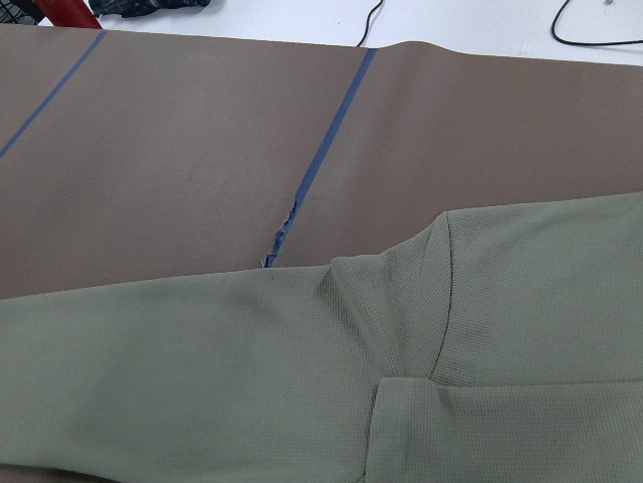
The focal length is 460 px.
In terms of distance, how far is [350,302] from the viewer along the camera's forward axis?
349mm

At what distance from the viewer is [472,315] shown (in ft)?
1.058

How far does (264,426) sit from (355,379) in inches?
2.74

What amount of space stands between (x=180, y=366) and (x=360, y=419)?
0.144 metres

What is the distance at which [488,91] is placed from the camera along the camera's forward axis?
420mm

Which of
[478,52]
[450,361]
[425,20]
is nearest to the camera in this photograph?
[450,361]

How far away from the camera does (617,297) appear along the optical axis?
306 millimetres

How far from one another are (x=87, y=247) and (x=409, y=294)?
0.306 meters

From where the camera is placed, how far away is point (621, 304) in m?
0.303

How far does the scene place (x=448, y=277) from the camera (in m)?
0.340

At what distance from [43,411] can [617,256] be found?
0.442m

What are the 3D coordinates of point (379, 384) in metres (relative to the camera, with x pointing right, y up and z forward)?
(0.038, -0.098, 0.314)

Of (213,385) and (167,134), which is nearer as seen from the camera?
(213,385)

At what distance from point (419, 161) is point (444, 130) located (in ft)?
0.129

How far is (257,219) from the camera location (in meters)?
0.410

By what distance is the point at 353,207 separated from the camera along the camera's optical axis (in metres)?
0.392

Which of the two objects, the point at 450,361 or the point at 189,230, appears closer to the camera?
the point at 450,361

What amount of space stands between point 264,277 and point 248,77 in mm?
252

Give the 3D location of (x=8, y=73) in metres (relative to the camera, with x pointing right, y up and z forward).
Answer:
(-0.436, 0.231, 0.642)

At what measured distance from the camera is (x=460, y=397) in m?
0.298

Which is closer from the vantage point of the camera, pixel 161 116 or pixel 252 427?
pixel 252 427

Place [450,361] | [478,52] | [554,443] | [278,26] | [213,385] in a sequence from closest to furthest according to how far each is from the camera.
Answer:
[554,443] → [450,361] → [213,385] → [478,52] → [278,26]

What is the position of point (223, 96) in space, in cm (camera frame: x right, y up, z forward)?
(-10.8, 15.7, 50.7)
